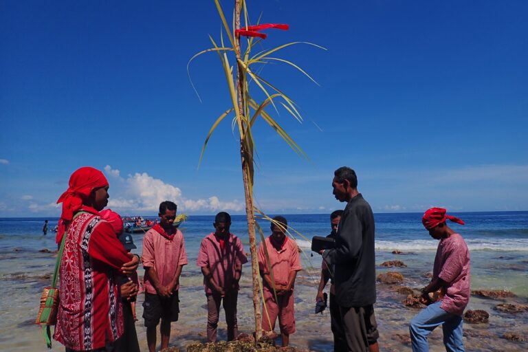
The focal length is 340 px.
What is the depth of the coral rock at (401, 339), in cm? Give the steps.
Opposite edges: (392, 337), (410, 339)
True size ≈ 27.1 cm
Apparent size = √((410 - 392)² + (339 - 337)²) = 18 px
Depth = focal length × true size / apparent size = 340 × 27.1 / 18 = 511.9 cm
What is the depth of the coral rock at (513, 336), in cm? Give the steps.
Opposite edges: (502, 335), (527, 338)
True size ≈ 37.4 cm
Apparent size = √((527 - 502)² + (338 - 335)²) = 25 px
Depth = focal length × true size / apparent size = 340 × 37.4 / 25 = 508.6 cm
